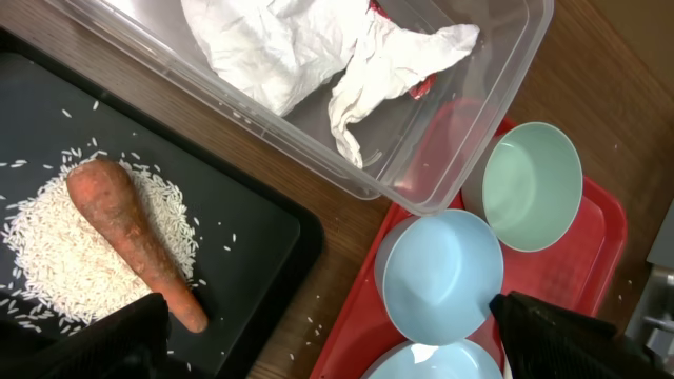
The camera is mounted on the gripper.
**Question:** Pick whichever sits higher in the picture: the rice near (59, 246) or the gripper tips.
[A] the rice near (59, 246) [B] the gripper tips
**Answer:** [A]

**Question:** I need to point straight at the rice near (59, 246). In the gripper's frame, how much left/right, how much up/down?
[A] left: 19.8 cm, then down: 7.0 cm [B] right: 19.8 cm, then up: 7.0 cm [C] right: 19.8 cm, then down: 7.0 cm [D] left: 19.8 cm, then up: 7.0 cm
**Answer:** [A]

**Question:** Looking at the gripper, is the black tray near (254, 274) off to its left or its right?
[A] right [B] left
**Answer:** [B]

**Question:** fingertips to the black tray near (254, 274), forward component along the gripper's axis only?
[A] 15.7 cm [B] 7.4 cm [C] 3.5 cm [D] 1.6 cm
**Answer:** [A]

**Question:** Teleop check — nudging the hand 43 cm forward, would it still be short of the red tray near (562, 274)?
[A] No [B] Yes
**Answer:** [A]

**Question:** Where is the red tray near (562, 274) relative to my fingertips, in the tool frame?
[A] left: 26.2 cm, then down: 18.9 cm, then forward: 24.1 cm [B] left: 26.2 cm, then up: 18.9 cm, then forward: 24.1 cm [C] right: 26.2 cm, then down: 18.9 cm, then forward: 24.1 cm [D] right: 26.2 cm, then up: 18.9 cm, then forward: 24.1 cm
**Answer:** [C]

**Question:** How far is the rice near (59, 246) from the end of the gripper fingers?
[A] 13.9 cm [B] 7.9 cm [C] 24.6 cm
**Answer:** [C]

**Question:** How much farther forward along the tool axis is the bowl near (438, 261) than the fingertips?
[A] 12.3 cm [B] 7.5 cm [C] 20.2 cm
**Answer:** [C]

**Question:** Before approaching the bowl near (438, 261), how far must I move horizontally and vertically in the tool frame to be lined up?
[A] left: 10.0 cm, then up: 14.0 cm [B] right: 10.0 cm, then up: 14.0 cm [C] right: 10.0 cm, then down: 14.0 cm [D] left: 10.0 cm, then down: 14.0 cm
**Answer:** [C]

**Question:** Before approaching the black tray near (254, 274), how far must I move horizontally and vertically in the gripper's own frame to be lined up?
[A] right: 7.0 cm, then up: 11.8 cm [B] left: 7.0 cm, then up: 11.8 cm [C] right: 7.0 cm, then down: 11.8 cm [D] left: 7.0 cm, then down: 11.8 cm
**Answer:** [D]

